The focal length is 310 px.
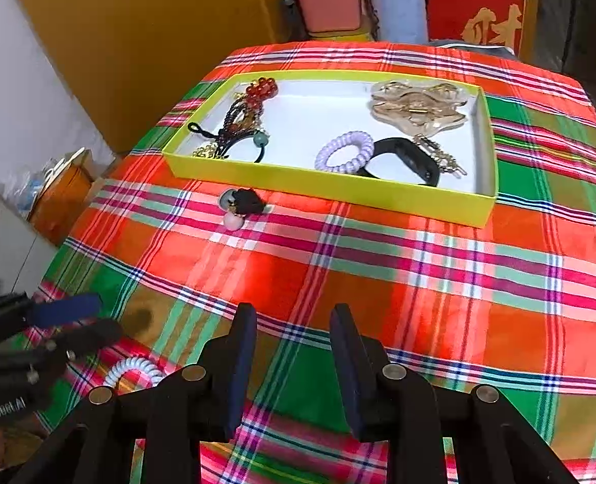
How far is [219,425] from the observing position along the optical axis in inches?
2.53

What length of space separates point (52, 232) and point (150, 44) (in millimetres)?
589

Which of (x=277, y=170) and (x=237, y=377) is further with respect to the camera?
(x=277, y=170)

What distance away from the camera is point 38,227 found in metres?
0.622

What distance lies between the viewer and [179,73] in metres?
0.789

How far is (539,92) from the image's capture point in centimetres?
26.9

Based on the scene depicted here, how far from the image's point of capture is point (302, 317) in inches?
7.38

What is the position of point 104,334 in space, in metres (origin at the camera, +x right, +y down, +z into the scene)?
(-0.114, 0.056, 0.154)

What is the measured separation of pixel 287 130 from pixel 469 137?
0.175 meters

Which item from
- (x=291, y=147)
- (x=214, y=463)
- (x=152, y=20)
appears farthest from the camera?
(x=152, y=20)

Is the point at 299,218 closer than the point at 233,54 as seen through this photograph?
Yes

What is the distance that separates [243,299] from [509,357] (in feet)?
0.567

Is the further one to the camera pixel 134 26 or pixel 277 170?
pixel 134 26

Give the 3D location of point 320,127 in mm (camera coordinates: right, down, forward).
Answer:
(22, -109, 285)

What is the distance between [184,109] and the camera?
0.370m

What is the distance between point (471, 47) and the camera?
2.378ft

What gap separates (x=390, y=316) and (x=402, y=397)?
0.366ft

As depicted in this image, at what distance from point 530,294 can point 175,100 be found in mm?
1029

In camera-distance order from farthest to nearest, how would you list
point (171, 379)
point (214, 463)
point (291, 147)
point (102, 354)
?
point (291, 147) → point (102, 354) → point (214, 463) → point (171, 379)

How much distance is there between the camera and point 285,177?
9.01 inches

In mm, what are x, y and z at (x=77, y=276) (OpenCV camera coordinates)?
(-211, 34, 245)

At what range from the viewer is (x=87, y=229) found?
276 mm

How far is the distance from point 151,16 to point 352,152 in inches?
30.98
